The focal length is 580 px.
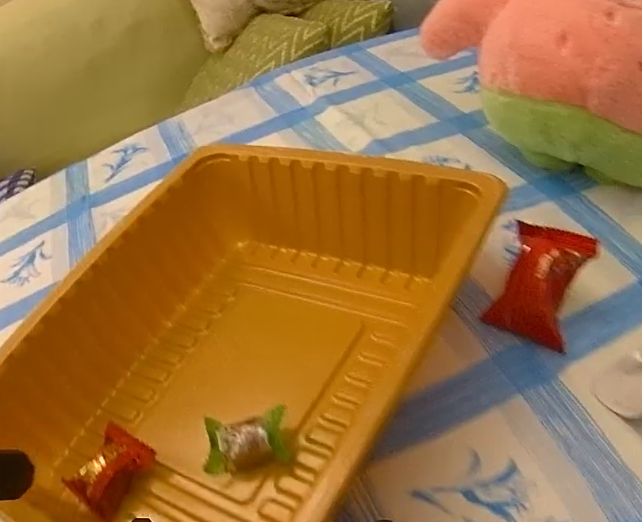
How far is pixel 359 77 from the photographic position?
0.598 m

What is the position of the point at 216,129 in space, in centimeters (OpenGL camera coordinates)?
(-10.1, 13.3, -57.8)

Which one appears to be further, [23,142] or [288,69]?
[23,142]

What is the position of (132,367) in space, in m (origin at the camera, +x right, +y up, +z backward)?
(-0.115, -0.063, -0.345)

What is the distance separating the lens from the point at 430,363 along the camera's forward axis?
305 millimetres

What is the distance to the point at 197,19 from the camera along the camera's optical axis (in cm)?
127.3

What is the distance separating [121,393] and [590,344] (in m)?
0.268

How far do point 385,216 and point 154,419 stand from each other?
0.178 meters

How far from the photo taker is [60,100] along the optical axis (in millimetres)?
1238

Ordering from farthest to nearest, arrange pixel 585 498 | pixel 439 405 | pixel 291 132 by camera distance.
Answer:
pixel 291 132 → pixel 439 405 → pixel 585 498

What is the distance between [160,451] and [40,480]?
7.3 cm

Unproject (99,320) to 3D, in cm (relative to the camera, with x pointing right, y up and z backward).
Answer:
(-13.0, -3.2, -33.1)

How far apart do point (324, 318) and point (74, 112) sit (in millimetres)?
1145

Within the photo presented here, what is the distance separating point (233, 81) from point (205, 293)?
0.795 metres

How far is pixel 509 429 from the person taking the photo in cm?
26.5

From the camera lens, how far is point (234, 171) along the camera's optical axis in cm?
39.5

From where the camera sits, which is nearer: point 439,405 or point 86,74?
point 439,405

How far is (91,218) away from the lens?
50.3 centimetres

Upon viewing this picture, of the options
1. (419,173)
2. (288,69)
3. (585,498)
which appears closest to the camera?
(585,498)

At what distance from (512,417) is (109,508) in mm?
205

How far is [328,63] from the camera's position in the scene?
645 millimetres

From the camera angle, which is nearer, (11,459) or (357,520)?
(11,459)

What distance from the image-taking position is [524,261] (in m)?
0.298
